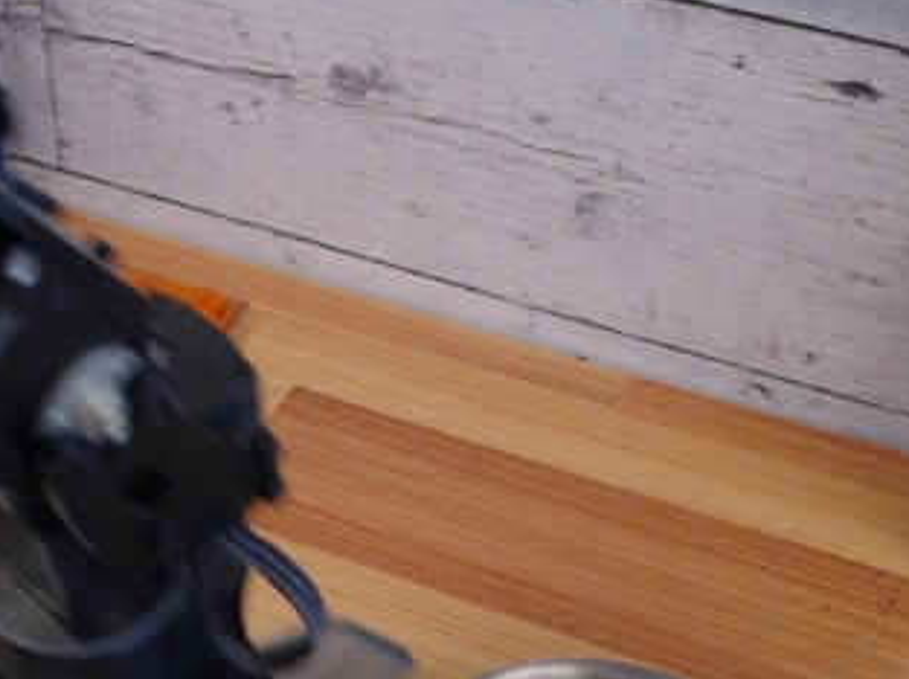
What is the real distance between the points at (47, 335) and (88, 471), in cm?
2.9
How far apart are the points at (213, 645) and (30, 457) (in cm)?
11.4
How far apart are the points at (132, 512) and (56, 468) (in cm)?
2.4
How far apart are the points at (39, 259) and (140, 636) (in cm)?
10.1
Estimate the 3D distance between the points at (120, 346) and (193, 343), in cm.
5.1
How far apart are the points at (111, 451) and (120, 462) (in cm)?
0.4
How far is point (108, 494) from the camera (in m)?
0.263
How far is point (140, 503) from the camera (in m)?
0.287
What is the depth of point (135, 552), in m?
0.281
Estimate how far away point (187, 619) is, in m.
0.339
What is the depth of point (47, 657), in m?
0.306
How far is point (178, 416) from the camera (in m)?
0.264
